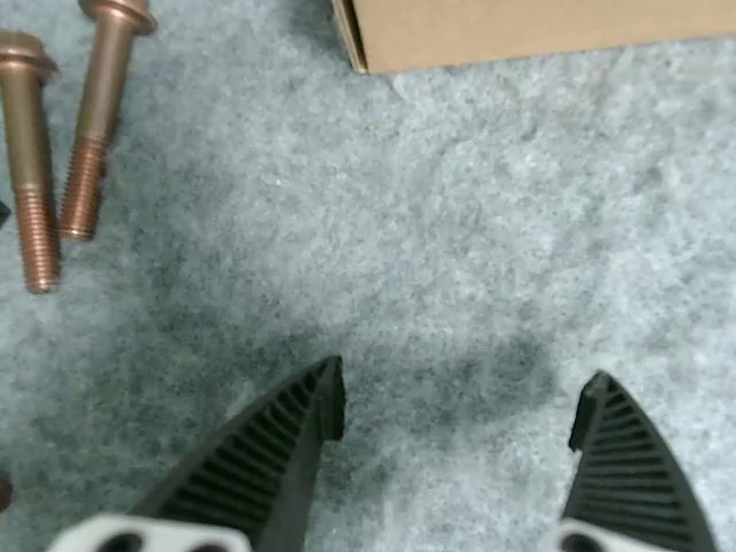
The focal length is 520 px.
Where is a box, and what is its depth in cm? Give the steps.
Location: (541, 30)
Edge pixels: (340, 36), (697, 36)
Size in the image = 697 - 340 = 357 px
Real size ≈ 9.6 cm
Depth = focal length · real size / size in the image = 520 · 9.6 / 357 = 14.0 cm
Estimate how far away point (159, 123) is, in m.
0.151
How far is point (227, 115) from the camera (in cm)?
15.0
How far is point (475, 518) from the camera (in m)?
0.130
